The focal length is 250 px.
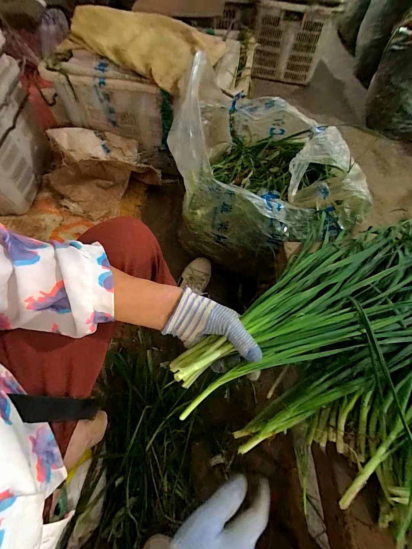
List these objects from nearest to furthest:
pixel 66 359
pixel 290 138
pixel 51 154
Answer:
pixel 66 359
pixel 290 138
pixel 51 154

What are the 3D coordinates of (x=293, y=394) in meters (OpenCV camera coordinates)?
(0.118, 0.162, 0.344)

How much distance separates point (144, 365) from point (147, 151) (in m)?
0.796

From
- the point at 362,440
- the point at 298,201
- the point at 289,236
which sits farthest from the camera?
the point at 298,201

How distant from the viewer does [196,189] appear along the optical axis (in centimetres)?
62.6

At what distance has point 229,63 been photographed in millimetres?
862

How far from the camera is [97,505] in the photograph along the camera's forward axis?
1.852 feet

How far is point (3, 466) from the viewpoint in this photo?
0.195 metres

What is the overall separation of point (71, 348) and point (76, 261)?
5.38 inches

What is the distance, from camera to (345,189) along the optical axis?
0.606m

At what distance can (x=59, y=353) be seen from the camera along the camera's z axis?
0.355m

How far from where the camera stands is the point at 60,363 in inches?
14.02

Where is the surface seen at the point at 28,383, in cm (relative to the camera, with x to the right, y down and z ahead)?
(-23.6, 14.5, 33.9)

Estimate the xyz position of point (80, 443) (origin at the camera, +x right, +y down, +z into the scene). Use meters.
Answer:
(-0.224, 0.302, 0.454)

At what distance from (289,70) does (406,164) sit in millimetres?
964

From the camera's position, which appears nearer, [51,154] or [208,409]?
[208,409]

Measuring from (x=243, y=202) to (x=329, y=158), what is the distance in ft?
0.891

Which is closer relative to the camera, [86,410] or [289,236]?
[86,410]

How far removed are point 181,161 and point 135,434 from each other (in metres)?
0.706

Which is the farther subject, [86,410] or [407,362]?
[86,410]

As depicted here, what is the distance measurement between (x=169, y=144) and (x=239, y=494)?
68.0 cm

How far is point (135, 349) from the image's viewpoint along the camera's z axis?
2.567ft

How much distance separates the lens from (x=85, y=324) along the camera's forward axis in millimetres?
302
